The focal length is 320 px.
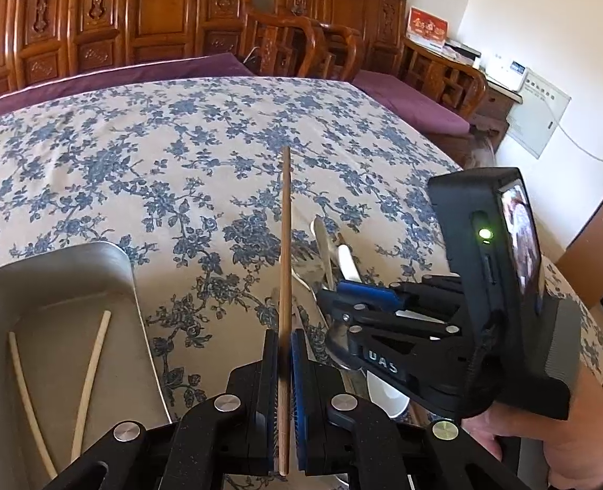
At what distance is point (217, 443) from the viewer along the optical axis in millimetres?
65

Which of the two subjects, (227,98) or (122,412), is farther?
(227,98)

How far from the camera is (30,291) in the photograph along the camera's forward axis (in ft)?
0.557

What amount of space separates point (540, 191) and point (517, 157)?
23.5cm

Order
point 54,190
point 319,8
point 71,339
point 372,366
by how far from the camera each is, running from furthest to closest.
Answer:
1. point 319,8
2. point 54,190
3. point 71,339
4. point 372,366

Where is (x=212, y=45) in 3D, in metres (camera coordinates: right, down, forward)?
(-0.331, -0.779, 1.047)

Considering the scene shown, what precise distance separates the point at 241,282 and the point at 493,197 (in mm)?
197

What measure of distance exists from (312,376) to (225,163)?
0.312 m

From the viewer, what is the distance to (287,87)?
0.614 metres

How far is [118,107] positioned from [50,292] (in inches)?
14.81

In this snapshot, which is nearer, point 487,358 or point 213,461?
point 213,461

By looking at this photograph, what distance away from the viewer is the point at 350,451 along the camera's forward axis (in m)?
0.066

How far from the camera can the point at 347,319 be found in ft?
0.664

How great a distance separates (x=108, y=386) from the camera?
16.8 cm

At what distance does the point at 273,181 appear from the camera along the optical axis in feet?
1.179

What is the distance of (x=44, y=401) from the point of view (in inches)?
5.63

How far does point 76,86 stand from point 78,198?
81.1 centimetres

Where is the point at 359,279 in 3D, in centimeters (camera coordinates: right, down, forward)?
(4.8, 2.8, 26.3)

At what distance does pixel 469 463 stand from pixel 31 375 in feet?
0.811

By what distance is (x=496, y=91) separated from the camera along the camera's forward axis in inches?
50.23

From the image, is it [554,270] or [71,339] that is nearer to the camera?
[71,339]

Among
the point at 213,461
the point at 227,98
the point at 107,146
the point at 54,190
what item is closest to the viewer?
the point at 213,461

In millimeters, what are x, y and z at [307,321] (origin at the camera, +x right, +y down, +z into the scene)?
(4, 58, 242)
